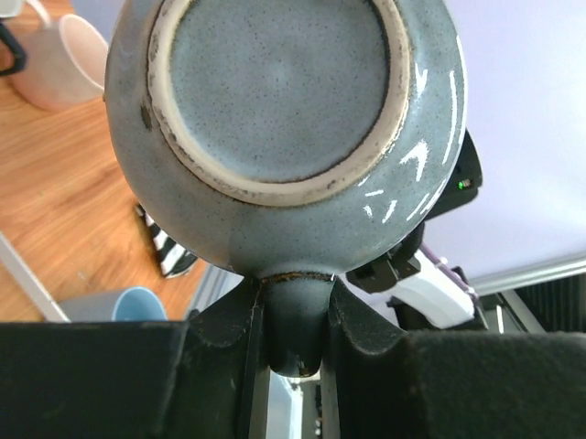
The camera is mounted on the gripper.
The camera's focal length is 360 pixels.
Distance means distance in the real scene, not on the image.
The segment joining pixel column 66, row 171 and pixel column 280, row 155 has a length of 477 millimeters.
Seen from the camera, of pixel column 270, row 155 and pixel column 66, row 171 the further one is pixel column 66, row 171.
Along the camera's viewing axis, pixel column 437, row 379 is 31 millimeters out.
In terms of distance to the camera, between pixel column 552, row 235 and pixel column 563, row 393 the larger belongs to pixel column 552, row 235.
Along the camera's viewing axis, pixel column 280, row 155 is 72 millimeters out.
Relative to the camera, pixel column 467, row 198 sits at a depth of 270 millimeters.
